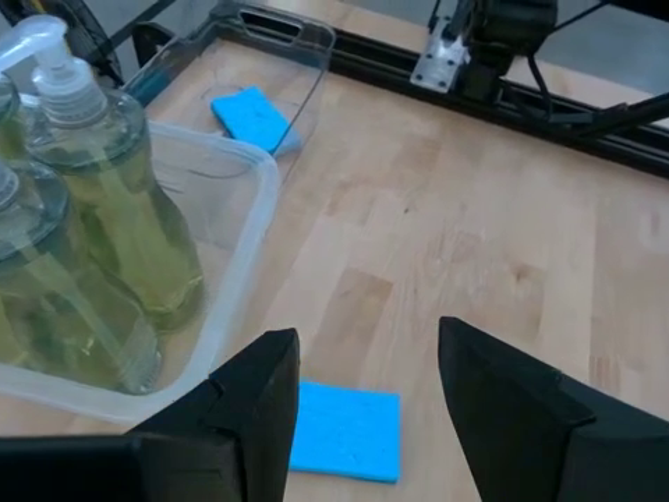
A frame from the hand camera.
From where the camera stands, is point <496, 130> or point <64, 285> closer?
point <64, 285>
How much farther away does point <413, 414> sit than point <46, 214>? Write numbers in words.
sixteen centimetres
Camera distance of point <358, 124>? Write numbers in words.
fifty-six centimetres
Between point <413, 414> and point <64, 285>, what's the distance? Write numbers in words.
twenty-seven centimetres
What depth does the camera see point <460, 409> at? Write numbers in words.
nine centimetres
Is point <506, 347> more distant from the camera than 14 centimetres?
no
Point <460, 409> is how far from point <496, 130>? Write numbers in words.
fifty-five centimetres
